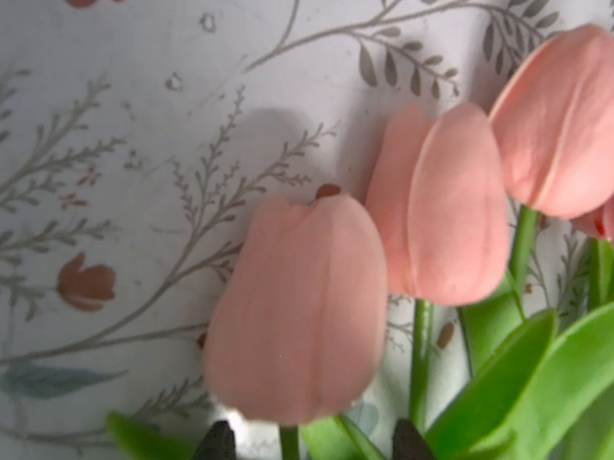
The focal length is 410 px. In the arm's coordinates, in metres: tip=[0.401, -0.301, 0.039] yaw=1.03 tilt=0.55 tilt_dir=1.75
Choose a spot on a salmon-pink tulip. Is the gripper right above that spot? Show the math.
Salmon-pink tulip: at (435, 193)
Going straight down, the gripper lands at: (304, 430)
Gap right in the image ~ 0.021 m
Gap up in the image ~ 0.055 m
Image right, in the arm's axes = (cos(yaw), sin(yaw)) = (cos(1.03), sin(1.03)) = (0.515, 0.857)
Image up, in the arm's axes = (-sin(yaw), cos(yaw)) = (-0.857, 0.515)
Move = gap right * image right + gap up * image up = 0.021 * (0.515, 0.857) + 0.055 * (-0.857, 0.515) = (-0.036, 0.046) m
Goal = tip + move = (0.401, -0.301) + (-0.036, 0.046) = (0.365, -0.255) m
Length of the move = sqrt((-0.036)**2 + 0.046**2) = 0.058 m
Lined up (within 0.02 m)? 0.058 >= 0.02, so no
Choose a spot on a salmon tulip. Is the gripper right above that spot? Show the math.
Salmon tulip: at (570, 111)
Going straight down, the gripper lands at: (304, 430)
Gap right in the image ~ 0.055 m
Gap up in the image ~ 0.070 m
Image right, in the arm's axes = (cos(yaw), sin(yaw)) = (cos(1.03), sin(1.03)) = (0.515, 0.857)
Image up, in the arm's axes = (-sin(yaw), cos(yaw)) = (-0.857, 0.515)
Move = gap right * image right + gap up * image up = 0.055 * (0.515, 0.857) + 0.070 * (-0.857, 0.515) = (-0.032, 0.083) m
Goal = tip + move = (0.401, -0.301) + (-0.032, 0.083) = (0.369, -0.218) m
Length of the move = sqrt((-0.032)**2 + 0.083**2) = 0.089 m
Lined up (within 0.02 m)? 0.089 >= 0.02, so no
